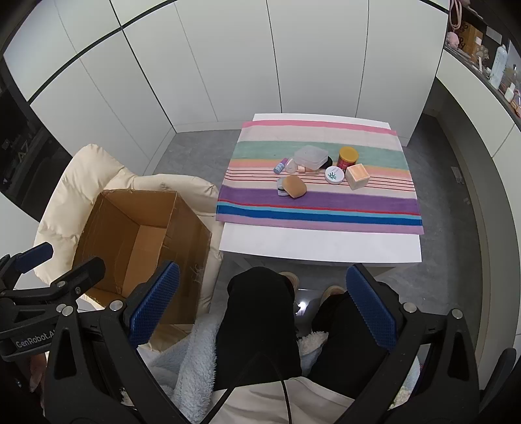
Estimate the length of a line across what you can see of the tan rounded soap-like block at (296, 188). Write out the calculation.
True size ≈ 6.2 cm
Endpoints: (286, 177), (302, 195)
Apparent size = sqrt((302 - 286)^2 + (195 - 177)^2) = 24 px
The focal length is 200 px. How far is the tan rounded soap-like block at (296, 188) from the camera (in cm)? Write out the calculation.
Distance from the camera = focal length * true size / apparent size = 200 * 6.2 / 24 = 51.7 cm
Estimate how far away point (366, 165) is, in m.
0.544
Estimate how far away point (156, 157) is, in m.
1.312
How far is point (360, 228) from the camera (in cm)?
46.0
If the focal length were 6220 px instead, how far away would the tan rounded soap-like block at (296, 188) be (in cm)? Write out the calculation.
Distance from the camera = focal length * true size / apparent size = 6220 * 6.2 / 24 = 1606.8 cm
